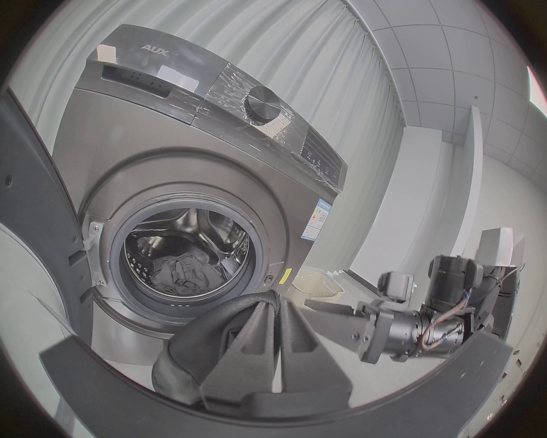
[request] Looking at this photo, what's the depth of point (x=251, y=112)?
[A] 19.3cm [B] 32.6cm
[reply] [A]
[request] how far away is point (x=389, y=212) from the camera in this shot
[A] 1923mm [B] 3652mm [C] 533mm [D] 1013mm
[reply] [A]
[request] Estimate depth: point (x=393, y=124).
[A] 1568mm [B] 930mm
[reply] [A]
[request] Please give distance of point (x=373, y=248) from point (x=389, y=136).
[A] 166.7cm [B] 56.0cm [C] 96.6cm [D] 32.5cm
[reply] [A]
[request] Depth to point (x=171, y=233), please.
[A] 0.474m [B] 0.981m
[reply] [A]
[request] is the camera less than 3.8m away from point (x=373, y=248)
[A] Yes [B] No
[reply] [A]
